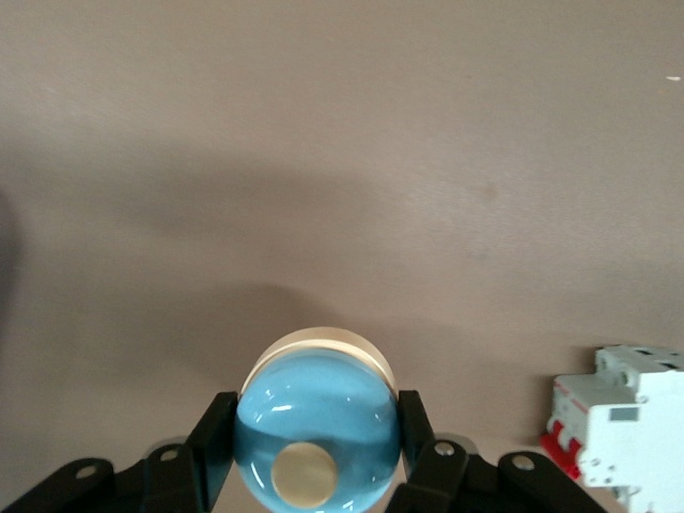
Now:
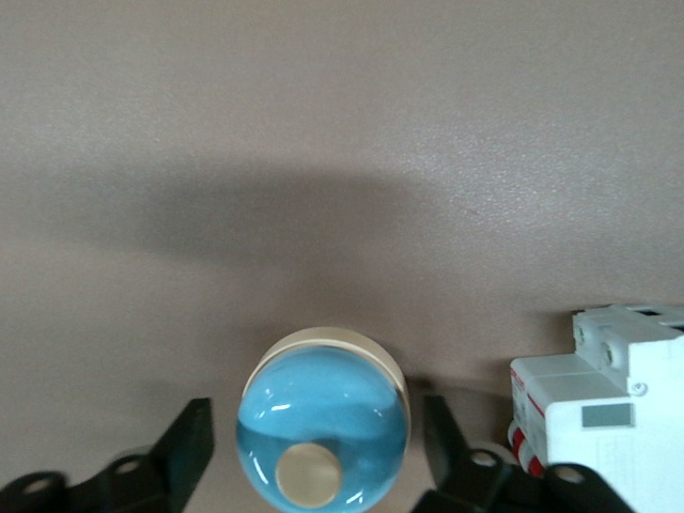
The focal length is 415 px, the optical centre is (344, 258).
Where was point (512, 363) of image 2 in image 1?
[556, 379]
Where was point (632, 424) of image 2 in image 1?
[637, 420]
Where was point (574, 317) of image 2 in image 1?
[597, 352]
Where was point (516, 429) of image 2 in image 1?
[555, 421]
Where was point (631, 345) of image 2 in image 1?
[642, 374]
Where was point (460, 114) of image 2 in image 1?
[543, 216]
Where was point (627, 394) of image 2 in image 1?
[635, 402]
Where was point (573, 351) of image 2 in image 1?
[595, 372]
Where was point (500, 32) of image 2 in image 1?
[575, 167]
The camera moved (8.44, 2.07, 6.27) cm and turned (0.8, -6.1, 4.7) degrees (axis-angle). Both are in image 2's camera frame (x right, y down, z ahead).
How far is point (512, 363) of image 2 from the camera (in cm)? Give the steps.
Same point in image 1: (556, 379)
Lens distortion: small
With the camera's turn undone = (556, 379) rotated by (-0.8, 6.1, -4.7) degrees = (627, 372)
Shift in x = 627 - 512 = 115 px
Pixels from centre = 627 - 344 = 283 px
Depth = (focal length * move right - pixels from centre * move ahead) / shift = (415 * 8.44 - 283 * 6.27) / 115 = (3502.6 - 1774.41) / 115 = 1728.19 / 115 = 15.0 cm
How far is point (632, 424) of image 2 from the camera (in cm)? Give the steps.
Same point in image 1: (637, 420)
Lens distortion: small
With the camera's turn undone = (637, 420) rotated by (-0.8, 6.1, -4.7) degrees = (725, 413)
Shift in x = 725 - 632 = 93 px
Pixels from centre = 725 - 344 = 381 px
Depth = (focal length * move right - pixels from centre * move ahead) / shift = (415 * 8.44 - 381 * 6.27) / 93 = (3502.6 - 2388.87) / 93 = 1113.73 / 93 = 12.0 cm
